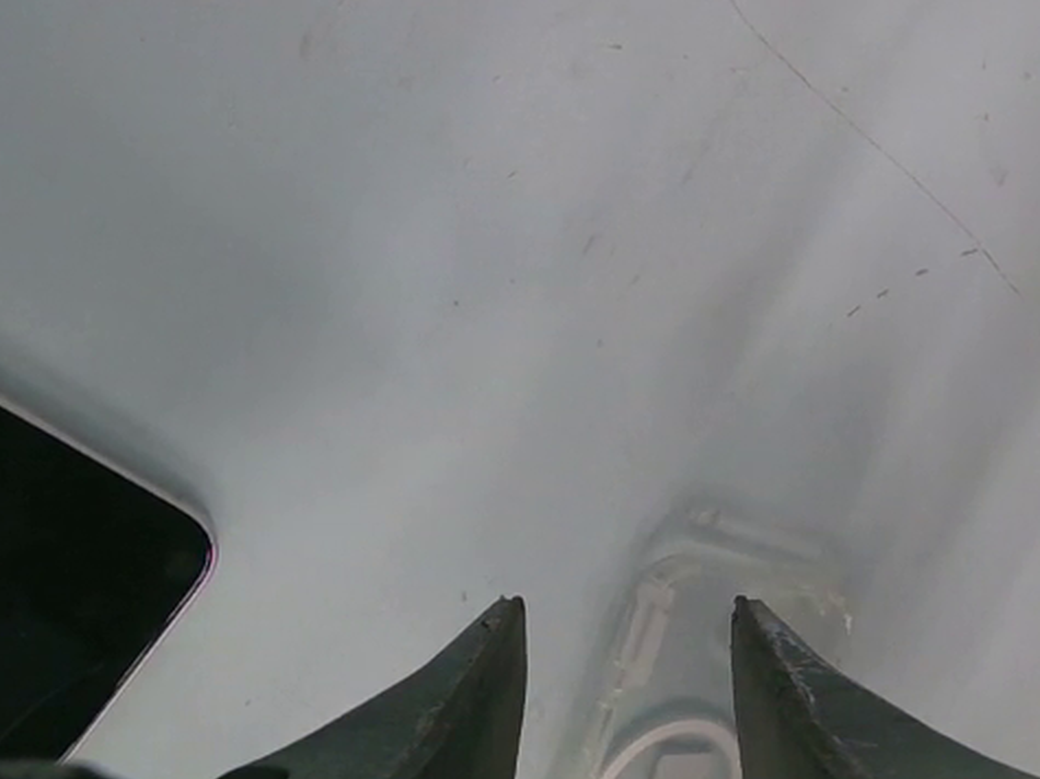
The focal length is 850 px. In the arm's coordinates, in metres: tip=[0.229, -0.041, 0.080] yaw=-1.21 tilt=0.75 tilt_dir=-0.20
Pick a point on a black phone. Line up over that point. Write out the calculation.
Black phone: pixel (64, 563)
Going straight down, the gripper lands at: (498, 513)
Gap right in the picture ≈ -0.090 m
Gap up in the picture ≈ 0.002 m
Picture right, in the arm's axes = (cos(yaw), sin(yaw)) = (cos(-1.21), sin(-1.21)) = (0.353, -0.936)
Picture up, in the arm's axes = (-sin(yaw), cos(yaw)) = (0.936, 0.353)
Move = gap right * picture right + gap up * picture up = -0.090 * (0.353, -0.936) + 0.002 * (0.936, 0.353) = (-0.030, 0.085) m
New position = tip + move = (0.229, -0.041) + (-0.030, 0.085) = (0.199, 0.044) m
Distance to move = sqrt((-0.030)^2 + 0.085^2) = 0.090 m
Lined up already (within 0.02 m)? 0.090 >= 0.02, so no
